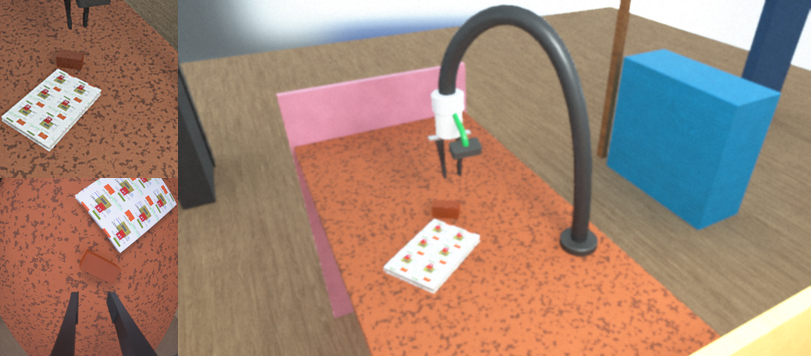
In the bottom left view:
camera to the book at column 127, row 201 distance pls 0.174 meters
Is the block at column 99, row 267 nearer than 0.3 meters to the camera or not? Yes
